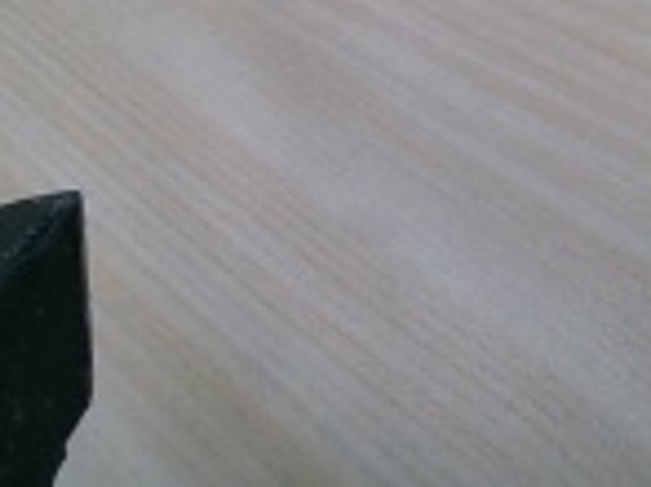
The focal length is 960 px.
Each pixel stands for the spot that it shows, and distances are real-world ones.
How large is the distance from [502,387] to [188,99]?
0.244 feet

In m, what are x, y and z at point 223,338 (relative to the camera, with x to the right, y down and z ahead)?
(-0.015, 0.014, 0.144)

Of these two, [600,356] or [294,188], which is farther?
[294,188]

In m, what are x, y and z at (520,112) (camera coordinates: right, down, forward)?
(0.033, -0.022, 0.158)

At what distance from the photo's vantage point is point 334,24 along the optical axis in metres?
0.173

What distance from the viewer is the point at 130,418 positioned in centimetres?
13.9

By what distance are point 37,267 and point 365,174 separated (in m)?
0.081

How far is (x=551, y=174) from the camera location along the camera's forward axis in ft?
0.497

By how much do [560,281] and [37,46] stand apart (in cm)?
10.5

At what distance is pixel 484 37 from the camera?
168 millimetres

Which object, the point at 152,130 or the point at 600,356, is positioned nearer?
the point at 600,356

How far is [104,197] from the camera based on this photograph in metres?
0.160

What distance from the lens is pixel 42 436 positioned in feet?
0.274

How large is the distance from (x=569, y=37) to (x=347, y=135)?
0.142 ft

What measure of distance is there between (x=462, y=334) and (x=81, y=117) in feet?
0.255

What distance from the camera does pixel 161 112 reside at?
0.167m

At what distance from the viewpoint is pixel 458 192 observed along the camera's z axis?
0.152m

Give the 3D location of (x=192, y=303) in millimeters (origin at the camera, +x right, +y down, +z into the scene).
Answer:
(-20, 9, 147)

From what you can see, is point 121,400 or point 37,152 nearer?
point 121,400

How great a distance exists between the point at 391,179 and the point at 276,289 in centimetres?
2.6

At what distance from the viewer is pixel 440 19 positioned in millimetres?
171
